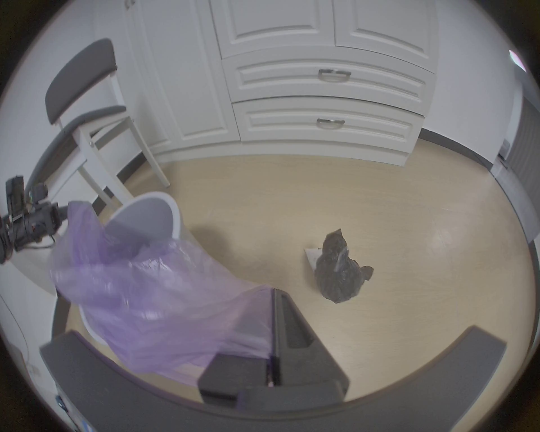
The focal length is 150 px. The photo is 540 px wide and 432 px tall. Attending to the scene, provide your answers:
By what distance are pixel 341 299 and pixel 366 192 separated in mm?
427

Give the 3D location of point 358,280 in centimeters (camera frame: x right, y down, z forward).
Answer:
(12.6, 9.1, 17.8)

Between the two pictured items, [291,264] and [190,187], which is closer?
[291,264]

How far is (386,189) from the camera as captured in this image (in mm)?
460

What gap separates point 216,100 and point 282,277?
0.707m

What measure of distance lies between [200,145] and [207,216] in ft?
1.590

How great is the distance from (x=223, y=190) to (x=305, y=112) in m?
0.447

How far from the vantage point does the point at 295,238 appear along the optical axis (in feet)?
1.284

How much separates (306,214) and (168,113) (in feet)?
2.724

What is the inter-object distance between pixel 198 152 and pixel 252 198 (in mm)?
534

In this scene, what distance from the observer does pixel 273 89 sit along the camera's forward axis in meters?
0.433

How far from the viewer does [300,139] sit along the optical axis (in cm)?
59.0

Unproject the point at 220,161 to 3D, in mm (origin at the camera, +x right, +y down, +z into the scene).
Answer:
(-261, -289, 719)

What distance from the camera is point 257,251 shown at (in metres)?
0.382

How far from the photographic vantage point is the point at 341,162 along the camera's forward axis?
58.4cm

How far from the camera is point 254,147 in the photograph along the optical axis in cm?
67.7

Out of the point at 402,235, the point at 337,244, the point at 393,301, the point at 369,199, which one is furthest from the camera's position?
the point at 369,199

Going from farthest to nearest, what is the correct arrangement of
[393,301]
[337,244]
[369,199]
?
1. [369,199]
2. [393,301]
3. [337,244]

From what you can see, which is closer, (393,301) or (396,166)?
(393,301)

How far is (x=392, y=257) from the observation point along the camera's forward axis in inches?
12.24

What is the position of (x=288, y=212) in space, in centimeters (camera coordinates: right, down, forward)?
(5.7, -1.2, 45.0)

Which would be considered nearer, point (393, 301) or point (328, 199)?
point (393, 301)

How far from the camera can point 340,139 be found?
1.756ft
